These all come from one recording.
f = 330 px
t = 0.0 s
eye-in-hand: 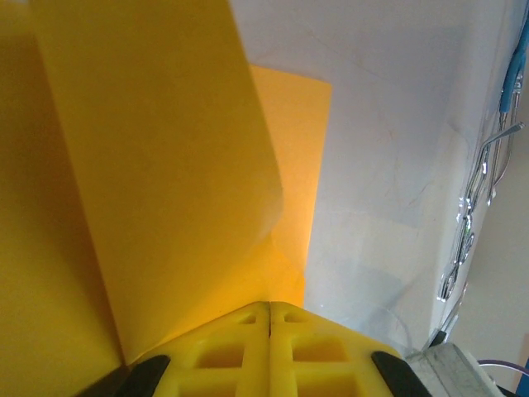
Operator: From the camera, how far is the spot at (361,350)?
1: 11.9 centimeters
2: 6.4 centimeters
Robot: 2: 6.4 centimeters
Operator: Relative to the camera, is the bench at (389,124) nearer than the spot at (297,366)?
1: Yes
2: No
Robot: 2: No
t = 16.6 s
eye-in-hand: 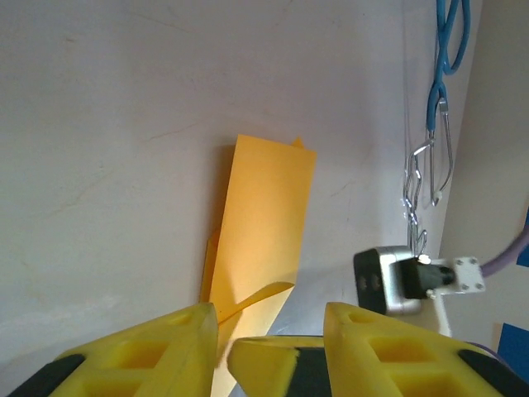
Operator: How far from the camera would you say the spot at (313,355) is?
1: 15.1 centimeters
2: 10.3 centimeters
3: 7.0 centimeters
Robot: 1: 15.1 centimeters
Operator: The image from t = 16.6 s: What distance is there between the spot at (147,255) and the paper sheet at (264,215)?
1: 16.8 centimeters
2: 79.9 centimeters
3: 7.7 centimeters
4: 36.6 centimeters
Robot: 3: 7.7 centimeters
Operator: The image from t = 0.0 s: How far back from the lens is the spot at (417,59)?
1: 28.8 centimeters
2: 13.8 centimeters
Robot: 2: 13.8 centimeters
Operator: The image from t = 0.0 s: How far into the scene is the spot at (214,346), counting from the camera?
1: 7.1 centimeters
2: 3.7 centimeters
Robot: 1: 7.1 centimeters
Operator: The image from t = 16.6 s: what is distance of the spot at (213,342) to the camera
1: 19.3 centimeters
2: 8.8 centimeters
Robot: 2: 8.8 centimeters
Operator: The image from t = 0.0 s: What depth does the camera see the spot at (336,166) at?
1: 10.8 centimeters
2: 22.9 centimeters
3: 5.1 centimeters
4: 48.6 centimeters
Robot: 1: 10.8 centimeters
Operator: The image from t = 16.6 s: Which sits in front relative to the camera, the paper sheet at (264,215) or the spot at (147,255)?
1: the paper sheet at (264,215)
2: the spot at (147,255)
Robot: 2: the spot at (147,255)
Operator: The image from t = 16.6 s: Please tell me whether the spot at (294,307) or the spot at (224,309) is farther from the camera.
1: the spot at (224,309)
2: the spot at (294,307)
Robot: 2: the spot at (294,307)
